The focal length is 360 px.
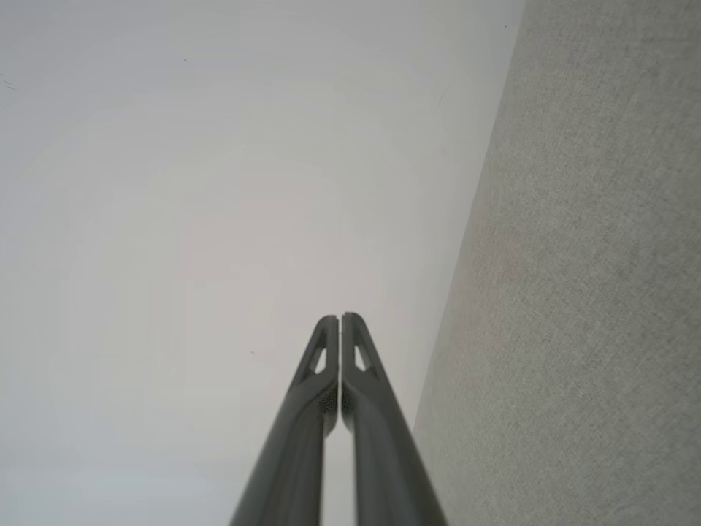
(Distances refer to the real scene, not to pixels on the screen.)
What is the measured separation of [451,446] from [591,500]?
0.779 feet

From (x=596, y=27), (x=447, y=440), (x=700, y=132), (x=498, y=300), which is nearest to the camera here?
(x=700, y=132)

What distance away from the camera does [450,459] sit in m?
0.41

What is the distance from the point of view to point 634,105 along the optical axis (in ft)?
0.54

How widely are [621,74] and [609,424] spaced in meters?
0.17

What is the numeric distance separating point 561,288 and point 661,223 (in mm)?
69

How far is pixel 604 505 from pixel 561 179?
0.570 feet

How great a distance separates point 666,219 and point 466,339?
0.776 ft

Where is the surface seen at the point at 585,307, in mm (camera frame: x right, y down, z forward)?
(123, 23, 193)

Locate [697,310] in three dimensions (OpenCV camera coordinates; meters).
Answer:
(0.129, 0.018, 0.136)

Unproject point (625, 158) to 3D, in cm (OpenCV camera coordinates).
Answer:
(12.8, -4.9, 17.0)

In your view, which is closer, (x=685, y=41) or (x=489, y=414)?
(x=685, y=41)

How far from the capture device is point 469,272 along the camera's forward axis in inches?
14.62

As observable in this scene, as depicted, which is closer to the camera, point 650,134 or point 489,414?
point 650,134

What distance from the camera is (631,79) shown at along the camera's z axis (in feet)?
0.55

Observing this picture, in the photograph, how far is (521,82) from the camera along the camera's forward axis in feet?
0.92

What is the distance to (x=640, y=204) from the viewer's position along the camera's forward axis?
161 mm

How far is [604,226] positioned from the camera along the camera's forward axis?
0.597 feet

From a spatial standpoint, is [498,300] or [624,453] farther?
[498,300]

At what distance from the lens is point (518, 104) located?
0.29 meters

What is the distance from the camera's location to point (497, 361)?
29.2cm

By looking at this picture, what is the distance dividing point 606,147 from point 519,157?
3.64 inches

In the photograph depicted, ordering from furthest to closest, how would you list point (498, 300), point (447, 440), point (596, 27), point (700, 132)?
point (447, 440) → point (498, 300) → point (596, 27) → point (700, 132)
